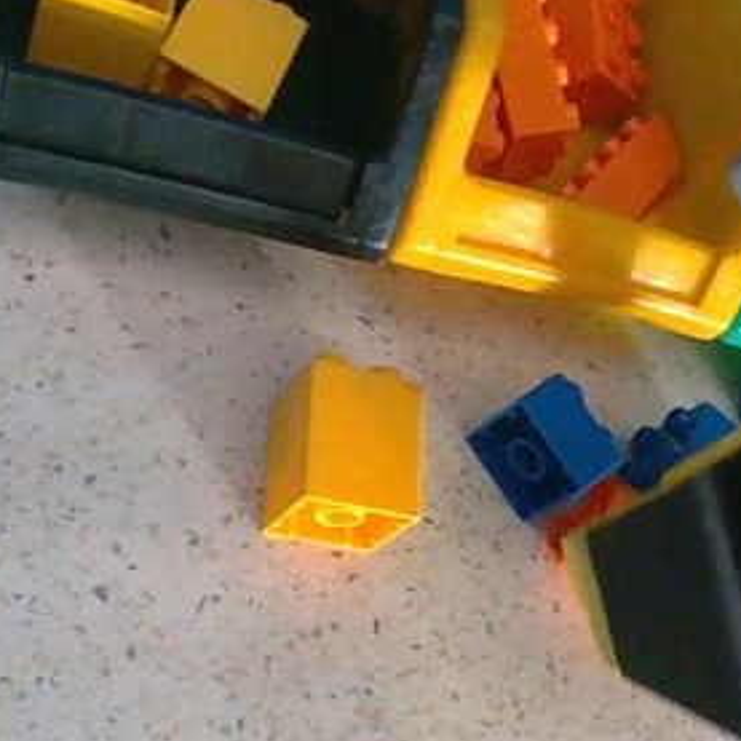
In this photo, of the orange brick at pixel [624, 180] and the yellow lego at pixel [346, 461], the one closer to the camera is the yellow lego.
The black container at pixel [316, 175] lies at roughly 11 inches from the camera.
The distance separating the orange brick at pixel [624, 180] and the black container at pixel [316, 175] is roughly 4 inches.
